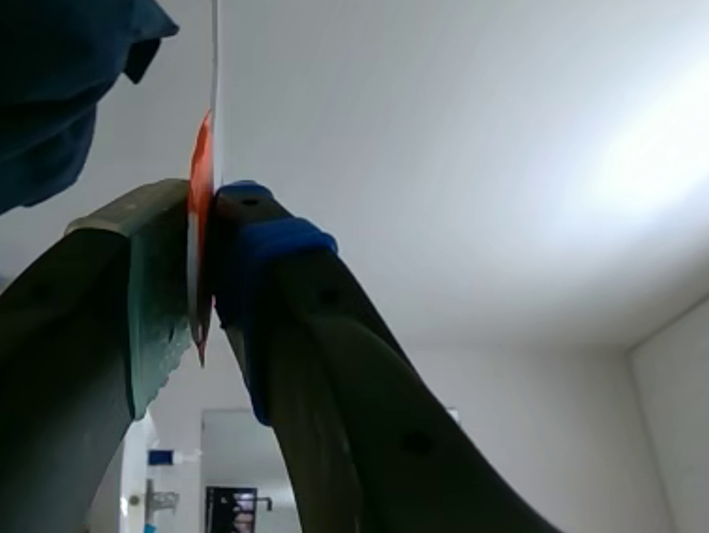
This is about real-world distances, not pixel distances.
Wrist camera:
Could you work out the distance between the spot at pixel (535, 295) and the spot at pixel (691, 44)? A rough figure will do.
1.1 metres
Depth estimate for the spot at pixel (436, 40), please. A rough figure will do.
1.3 metres
Measure the straight-line distance from the spot at pixel (421, 124) to the spot at pixel (237, 483). A rough figure will do.
1.6 metres
